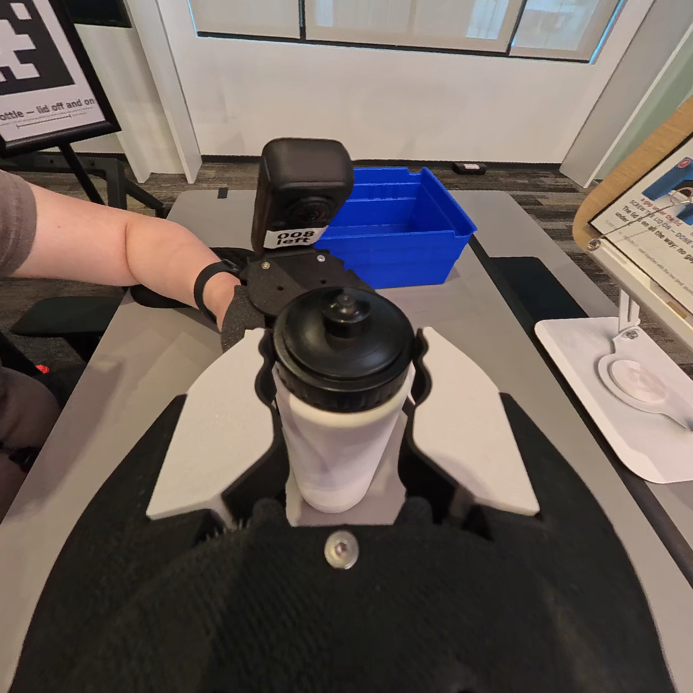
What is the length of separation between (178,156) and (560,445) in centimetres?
294.6

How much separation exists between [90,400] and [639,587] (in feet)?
1.414

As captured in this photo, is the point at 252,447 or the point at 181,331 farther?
the point at 181,331

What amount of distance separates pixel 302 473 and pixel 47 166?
5.955ft

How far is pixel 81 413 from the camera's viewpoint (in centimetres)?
31.3

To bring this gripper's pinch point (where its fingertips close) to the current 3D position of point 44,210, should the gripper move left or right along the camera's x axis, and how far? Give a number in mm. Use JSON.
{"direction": "left", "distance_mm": 320}

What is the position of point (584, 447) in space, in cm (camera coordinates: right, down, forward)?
(25.9, 11.0, 31.7)

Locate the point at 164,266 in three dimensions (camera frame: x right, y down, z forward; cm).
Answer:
(-21.0, -9.2, 33.6)

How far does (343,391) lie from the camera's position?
114mm

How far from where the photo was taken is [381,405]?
12.9 centimetres

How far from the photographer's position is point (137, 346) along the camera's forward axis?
1.219 feet

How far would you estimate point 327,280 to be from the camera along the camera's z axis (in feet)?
0.677

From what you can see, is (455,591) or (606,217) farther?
(606,217)

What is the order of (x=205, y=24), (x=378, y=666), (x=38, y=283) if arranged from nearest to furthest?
(x=378, y=666) → (x=38, y=283) → (x=205, y=24)

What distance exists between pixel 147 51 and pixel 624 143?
3662 millimetres

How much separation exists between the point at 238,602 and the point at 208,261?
1.127 feet

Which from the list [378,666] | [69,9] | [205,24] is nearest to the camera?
[378,666]

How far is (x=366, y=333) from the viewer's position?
0.126 meters

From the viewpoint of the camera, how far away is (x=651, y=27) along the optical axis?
2.071m

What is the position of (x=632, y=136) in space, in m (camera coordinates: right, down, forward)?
(2.442, -1.792, 2.479)

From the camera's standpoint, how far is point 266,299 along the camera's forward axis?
0.618 feet

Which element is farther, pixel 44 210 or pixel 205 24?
pixel 205 24

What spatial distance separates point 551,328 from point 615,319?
0.113 metres

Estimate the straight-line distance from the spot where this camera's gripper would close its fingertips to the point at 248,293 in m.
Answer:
0.080

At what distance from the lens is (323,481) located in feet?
0.602

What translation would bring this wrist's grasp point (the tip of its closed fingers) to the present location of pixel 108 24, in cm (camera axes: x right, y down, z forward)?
(-73.0, -98.3, 74.8)

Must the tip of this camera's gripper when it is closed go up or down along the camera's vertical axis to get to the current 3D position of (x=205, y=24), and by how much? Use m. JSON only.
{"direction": "up", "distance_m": 2.119}
